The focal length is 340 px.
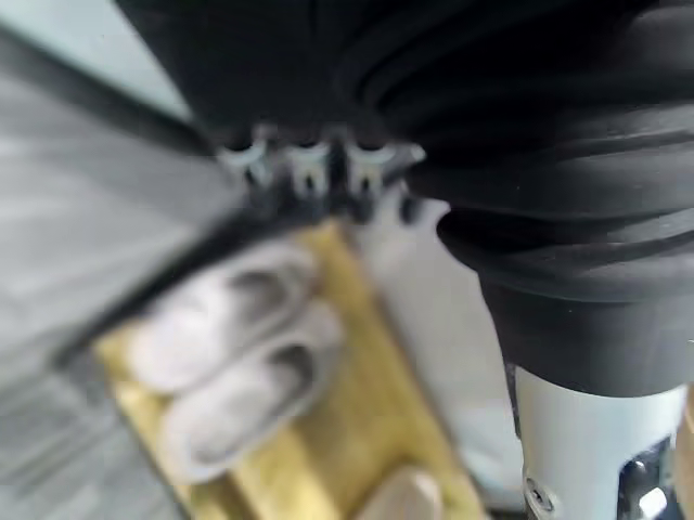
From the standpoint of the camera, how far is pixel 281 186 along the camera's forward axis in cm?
20.4

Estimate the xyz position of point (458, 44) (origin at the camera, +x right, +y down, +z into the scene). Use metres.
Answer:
(0.017, -0.039, 0.057)

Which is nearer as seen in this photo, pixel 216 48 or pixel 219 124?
pixel 216 48

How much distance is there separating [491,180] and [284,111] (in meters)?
0.062

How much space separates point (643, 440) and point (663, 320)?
36 mm

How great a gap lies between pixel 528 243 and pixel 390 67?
0.144 ft

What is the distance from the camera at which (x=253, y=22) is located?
6.8 cm

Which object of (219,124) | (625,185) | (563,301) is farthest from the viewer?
(219,124)

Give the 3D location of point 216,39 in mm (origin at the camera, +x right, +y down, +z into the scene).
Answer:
(-30, -52, 73)

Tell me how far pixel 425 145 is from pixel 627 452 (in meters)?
0.092

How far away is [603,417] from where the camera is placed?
0.276ft

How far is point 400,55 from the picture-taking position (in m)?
0.063

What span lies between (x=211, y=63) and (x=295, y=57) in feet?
0.073

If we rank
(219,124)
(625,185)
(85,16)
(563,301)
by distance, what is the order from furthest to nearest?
1. (85,16)
2. (219,124)
3. (563,301)
4. (625,185)

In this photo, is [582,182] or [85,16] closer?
[582,182]

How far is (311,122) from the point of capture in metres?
0.109

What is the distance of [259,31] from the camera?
0.068 m

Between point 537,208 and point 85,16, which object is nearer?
point 537,208

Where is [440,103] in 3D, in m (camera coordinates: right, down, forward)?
(0.016, -0.034, 0.065)

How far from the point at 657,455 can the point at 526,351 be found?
0.138 feet

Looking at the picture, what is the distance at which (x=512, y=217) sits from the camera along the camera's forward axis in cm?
7.0

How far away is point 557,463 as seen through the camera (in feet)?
0.322

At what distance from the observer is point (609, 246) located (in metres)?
0.062
